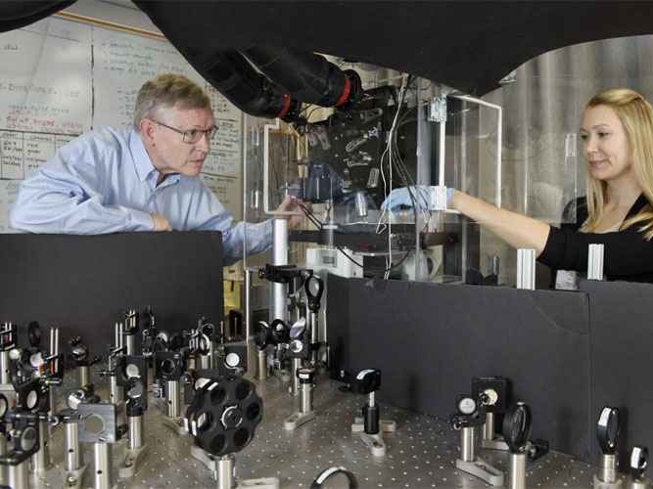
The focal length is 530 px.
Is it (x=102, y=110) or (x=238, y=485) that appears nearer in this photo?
(x=238, y=485)

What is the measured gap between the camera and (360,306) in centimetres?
143

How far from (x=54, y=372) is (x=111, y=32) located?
2.08 meters

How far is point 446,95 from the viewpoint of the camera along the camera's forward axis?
55.5 inches

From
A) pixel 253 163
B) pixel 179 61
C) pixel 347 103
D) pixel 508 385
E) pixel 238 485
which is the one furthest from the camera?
pixel 179 61

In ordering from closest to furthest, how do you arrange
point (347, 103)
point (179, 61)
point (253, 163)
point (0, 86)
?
1. point (347, 103)
2. point (253, 163)
3. point (0, 86)
4. point (179, 61)

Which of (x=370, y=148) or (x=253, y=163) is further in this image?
(x=253, y=163)

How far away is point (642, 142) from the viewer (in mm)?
1489

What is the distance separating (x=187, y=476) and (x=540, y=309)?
0.75 metres

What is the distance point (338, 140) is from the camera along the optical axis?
1.62m

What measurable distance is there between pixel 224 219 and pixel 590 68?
1500 millimetres

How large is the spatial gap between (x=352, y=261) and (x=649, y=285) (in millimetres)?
776

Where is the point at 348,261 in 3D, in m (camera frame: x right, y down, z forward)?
(0.06, 0.05, 1.54)

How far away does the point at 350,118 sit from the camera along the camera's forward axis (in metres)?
1.59

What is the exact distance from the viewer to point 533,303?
1.08m

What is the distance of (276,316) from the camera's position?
5.55 feet

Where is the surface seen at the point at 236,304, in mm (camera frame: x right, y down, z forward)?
(-422, 282, 2483)

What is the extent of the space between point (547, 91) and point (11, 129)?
2250 mm

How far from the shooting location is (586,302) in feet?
3.31

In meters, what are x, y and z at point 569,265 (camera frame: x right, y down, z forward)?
(0.64, 0.06, 1.40)

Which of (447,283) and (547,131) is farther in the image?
(547,131)

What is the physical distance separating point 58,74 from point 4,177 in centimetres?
55

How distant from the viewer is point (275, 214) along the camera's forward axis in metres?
1.81
